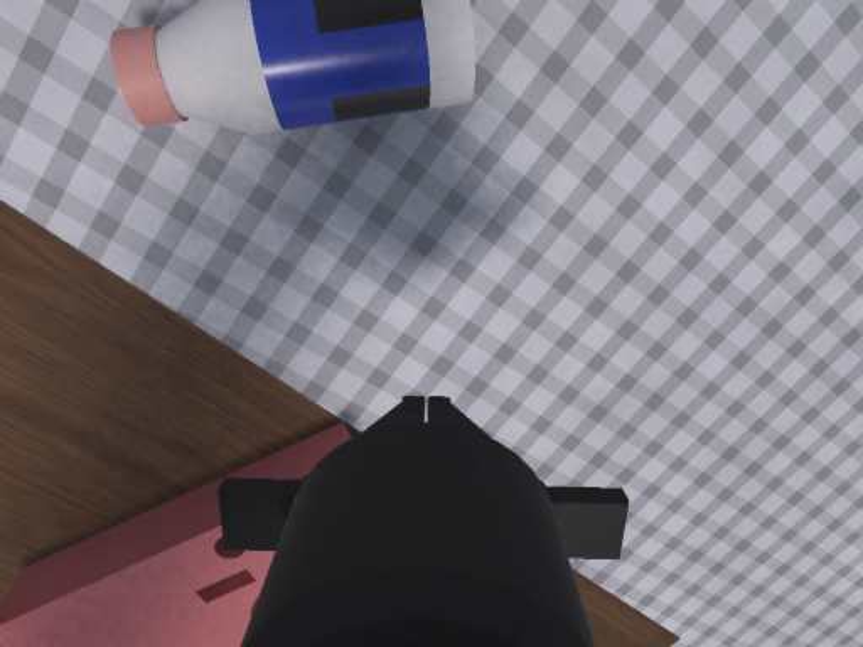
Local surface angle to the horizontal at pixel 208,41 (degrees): 31
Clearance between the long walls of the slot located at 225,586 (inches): 0.4
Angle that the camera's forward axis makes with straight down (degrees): 26
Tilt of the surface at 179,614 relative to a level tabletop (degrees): 0
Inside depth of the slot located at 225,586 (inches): 0.4
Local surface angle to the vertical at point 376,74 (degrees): 68
